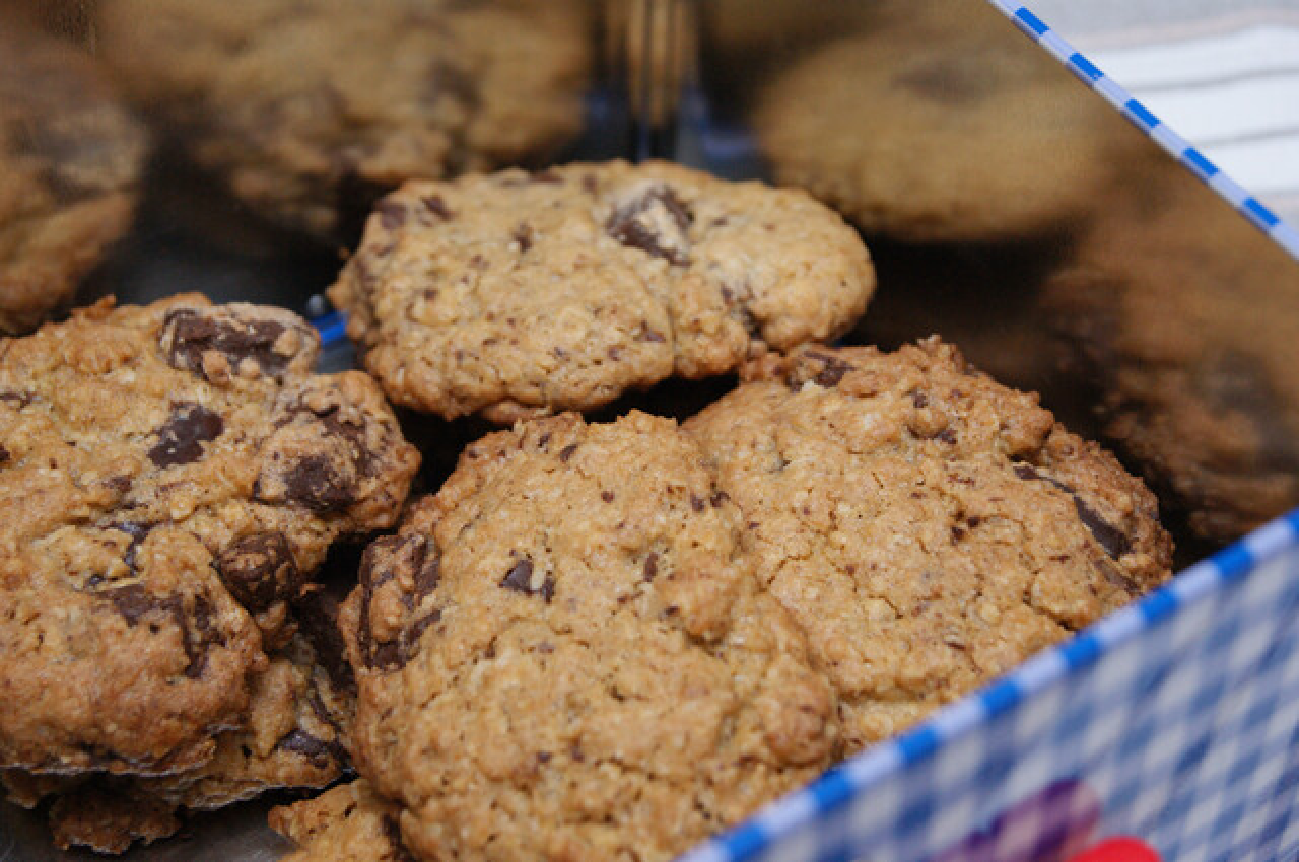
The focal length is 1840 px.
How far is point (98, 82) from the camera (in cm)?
24.5
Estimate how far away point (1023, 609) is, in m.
0.215
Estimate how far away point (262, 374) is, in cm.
24.3
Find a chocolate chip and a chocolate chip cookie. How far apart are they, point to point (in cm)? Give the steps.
Chocolate chip: pixel (222, 341), depth ≈ 24.3 cm
Chocolate chip cookie: pixel (589, 284), depth ≈ 24.5 cm
Gap in the image plane ≈ 4.9 cm
Depth gap = 24.5 - 24.3 = 0.2 cm
Straight-line distance = √(gap in the image plane² + depth gap²) = √(4.9² + 0.2²) = 4.9 cm
